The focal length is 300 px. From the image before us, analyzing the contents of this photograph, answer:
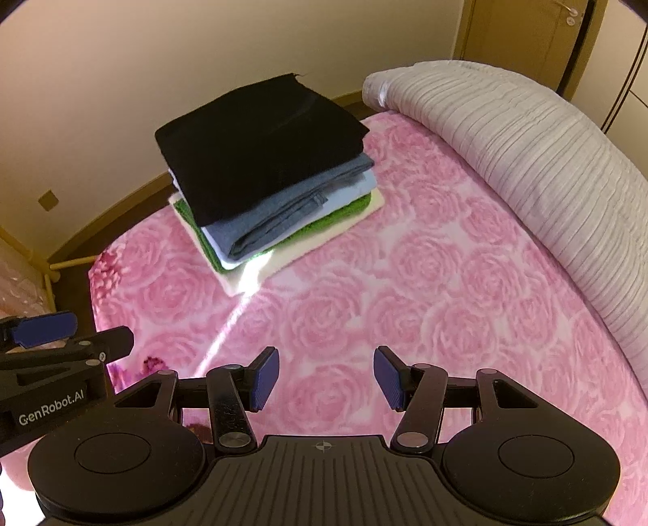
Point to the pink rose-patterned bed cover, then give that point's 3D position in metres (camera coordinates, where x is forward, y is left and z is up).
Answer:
[405, 283], at (0.461, -0.130, -0.005)

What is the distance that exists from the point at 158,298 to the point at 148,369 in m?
0.120

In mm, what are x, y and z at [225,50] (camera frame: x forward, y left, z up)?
(959, 413, 985)

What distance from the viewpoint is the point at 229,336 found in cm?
42.9

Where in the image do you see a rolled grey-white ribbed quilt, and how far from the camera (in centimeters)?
(526,161), 46.5 centimeters

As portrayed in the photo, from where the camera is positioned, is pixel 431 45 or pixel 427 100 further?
pixel 431 45

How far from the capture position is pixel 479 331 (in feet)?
1.393

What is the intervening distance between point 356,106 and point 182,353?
5.716 feet

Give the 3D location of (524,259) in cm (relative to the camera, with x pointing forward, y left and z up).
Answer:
(47.9, -38.4, 4.0)

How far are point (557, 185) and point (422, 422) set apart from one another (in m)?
0.611

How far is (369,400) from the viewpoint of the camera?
38.0cm

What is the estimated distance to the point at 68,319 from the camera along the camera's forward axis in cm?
15.7

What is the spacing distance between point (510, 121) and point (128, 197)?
5.093 ft

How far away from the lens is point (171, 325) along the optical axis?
0.433m

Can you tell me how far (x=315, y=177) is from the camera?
371mm

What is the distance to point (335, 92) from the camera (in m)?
1.502

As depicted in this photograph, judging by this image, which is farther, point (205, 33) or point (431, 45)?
point (431, 45)

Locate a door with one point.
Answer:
(526, 28)

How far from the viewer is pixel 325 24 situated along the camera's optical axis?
1076 millimetres

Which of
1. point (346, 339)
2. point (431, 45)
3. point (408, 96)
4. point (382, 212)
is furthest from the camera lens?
point (431, 45)
